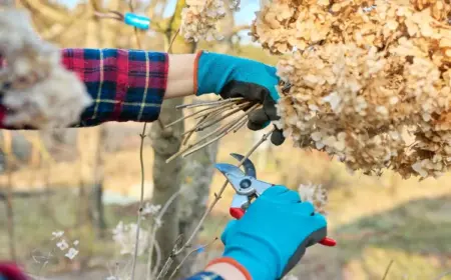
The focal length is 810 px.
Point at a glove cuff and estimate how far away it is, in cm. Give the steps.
Location: (196, 71)
Opposite edges: (195, 94), (198, 51)
Size in the image = sqrt((198 - 195)^2 + (94 - 51)^2) = 43 px
True size ≈ 6.6 cm
Depth = focal length * true size / size in the image = 810 * 6.6 / 43 = 124.3 cm
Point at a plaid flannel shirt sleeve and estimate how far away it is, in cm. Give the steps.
Location: (119, 83)
Opposite edges: (62, 62), (163, 94)
Size in the image = sqrt((163 - 62)^2 + (94 - 62)^2) = 106 px
True size ≈ 16.0 cm
Depth = focal length * true size / size in the image = 810 * 16.0 / 106 = 122.3 cm
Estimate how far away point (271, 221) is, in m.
1.055
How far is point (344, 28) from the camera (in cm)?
107.3
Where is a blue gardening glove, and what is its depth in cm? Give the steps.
Location: (242, 86)
Opposite edges: (199, 53), (284, 137)
Size in the image = sqrt((284 - 199)^2 + (137 - 53)^2) = 120 px
True size ≈ 18.1 cm
Depth = focal length * true size / size in the image = 810 * 18.1 / 120 = 122.2 cm
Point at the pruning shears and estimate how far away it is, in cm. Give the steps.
Location: (249, 188)
Opposite edges: (216, 163), (332, 246)
Size in the image = sqrt((332 - 216)^2 + (246 - 163)^2) = 143 px
True size ≈ 20.3 cm
Depth = focal length * true size / size in the image = 810 * 20.3 / 143 = 115.0 cm
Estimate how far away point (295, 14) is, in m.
1.102
